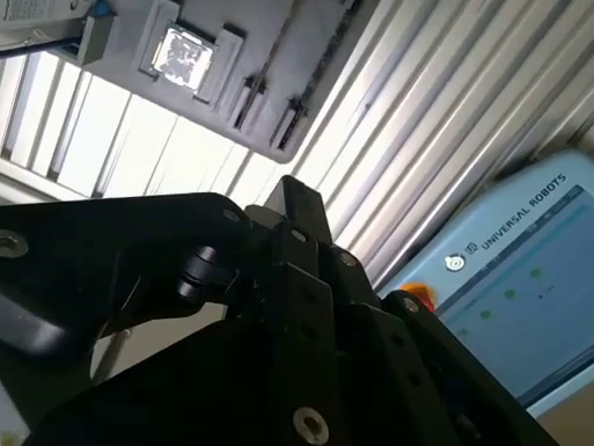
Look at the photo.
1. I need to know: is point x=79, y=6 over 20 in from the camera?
No
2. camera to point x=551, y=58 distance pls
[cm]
33.7 cm
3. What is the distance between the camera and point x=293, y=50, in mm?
322 mm
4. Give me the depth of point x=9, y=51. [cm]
22.8 cm
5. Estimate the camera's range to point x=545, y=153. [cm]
37.1 cm
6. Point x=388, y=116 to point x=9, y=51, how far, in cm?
25.3 cm
